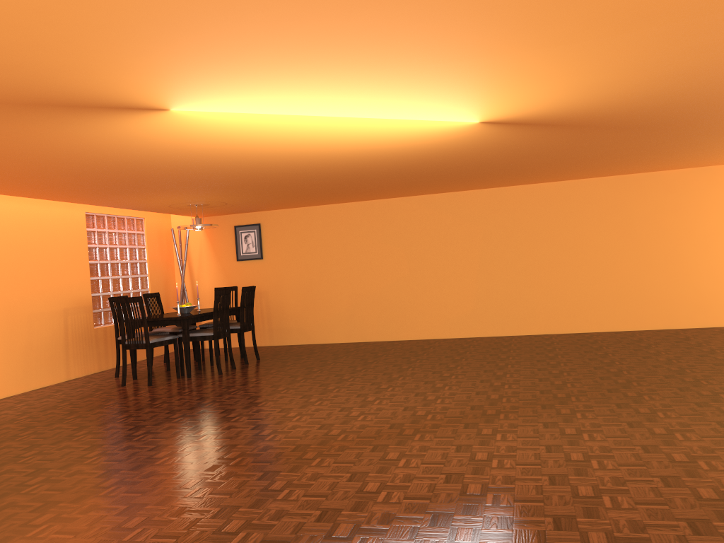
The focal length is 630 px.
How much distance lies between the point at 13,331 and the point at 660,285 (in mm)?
6490

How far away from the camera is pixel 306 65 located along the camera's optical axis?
96.2 inches

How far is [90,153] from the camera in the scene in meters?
3.77

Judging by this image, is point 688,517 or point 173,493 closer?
point 688,517

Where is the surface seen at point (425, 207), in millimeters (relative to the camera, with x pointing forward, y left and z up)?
(7436, -750, 759)

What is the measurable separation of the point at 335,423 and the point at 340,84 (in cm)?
198

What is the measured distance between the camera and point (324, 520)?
2297 millimetres

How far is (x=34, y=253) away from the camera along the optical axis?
5.94 metres

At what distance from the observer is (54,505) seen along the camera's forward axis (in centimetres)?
266

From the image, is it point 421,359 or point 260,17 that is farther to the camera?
point 421,359

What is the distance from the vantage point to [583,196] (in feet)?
22.9

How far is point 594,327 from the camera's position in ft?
22.9

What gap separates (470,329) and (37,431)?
4.71m

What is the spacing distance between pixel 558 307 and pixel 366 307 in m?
2.24

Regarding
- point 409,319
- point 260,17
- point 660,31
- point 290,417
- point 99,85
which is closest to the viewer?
point 260,17

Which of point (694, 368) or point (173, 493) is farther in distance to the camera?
point (694, 368)

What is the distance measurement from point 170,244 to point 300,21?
666 cm

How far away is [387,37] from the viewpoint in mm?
2204

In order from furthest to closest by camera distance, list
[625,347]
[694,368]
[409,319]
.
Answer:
[409,319], [625,347], [694,368]

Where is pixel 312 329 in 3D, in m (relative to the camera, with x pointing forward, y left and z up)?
(7.83, 0.62, -0.73)

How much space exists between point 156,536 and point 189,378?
12.0ft

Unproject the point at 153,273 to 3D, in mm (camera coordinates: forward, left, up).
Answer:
(7822, 2598, -22)

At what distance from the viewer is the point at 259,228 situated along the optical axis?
7953 millimetres
